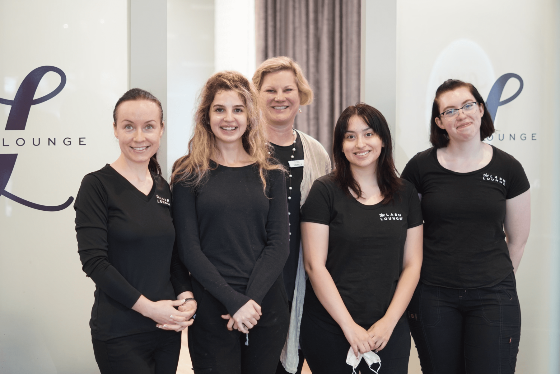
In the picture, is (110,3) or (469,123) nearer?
(469,123)

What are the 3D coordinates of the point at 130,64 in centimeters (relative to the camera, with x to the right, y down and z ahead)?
(-77, -63, 228)

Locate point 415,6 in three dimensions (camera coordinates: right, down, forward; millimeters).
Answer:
(763, -1013, 2477)

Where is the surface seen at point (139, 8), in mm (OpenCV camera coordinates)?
(-723, -921, 2275)

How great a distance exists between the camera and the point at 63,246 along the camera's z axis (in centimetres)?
232

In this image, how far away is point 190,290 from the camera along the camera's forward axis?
166 centimetres

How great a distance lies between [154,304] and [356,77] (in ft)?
10.2

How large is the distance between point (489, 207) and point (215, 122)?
3.89 feet

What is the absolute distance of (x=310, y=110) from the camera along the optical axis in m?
4.21

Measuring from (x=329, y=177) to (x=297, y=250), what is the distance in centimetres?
38

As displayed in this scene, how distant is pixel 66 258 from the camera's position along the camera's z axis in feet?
7.63

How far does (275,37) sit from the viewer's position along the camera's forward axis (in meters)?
4.19

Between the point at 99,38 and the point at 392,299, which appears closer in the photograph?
the point at 392,299

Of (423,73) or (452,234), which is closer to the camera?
(452,234)

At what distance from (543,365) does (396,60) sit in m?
2.04

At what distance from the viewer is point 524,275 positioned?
2656 mm

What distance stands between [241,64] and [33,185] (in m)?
2.44

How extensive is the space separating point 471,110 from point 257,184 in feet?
3.24

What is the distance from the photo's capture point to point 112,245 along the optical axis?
1512 mm

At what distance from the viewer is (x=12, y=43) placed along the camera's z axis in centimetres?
223

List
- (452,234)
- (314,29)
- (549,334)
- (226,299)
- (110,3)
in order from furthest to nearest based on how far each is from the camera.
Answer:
(314,29) → (549,334) → (110,3) → (452,234) → (226,299)

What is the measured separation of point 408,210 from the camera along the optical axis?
184 cm

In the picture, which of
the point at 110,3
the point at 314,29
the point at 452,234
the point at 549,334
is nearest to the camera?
the point at 452,234
